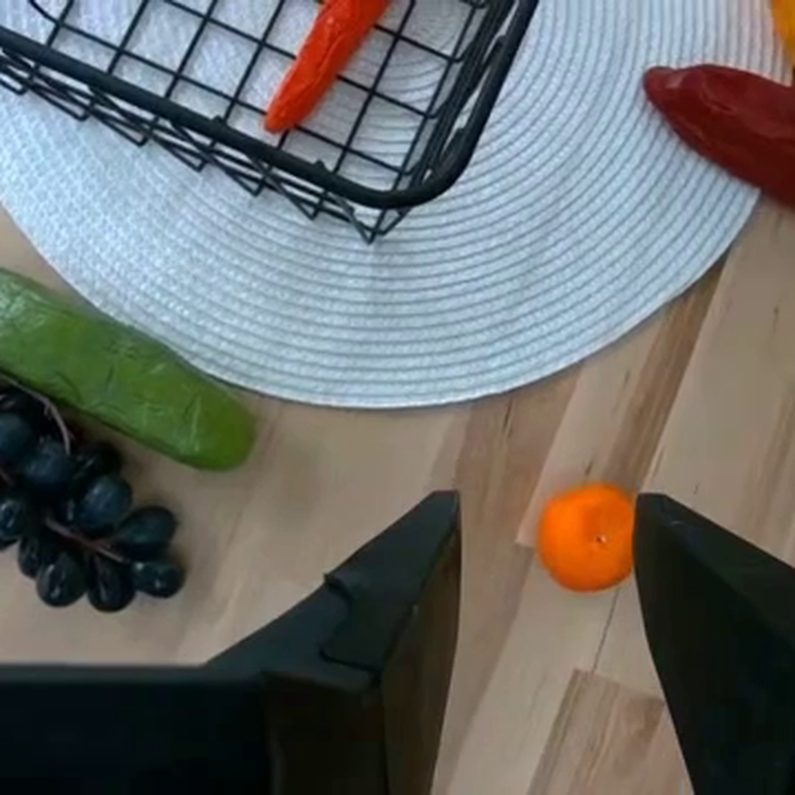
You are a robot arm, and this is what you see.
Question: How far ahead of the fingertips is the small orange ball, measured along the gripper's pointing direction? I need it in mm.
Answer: 146 millimetres

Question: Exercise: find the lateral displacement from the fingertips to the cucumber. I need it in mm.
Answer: left 175 millimetres

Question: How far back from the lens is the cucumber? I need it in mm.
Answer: 253 millimetres

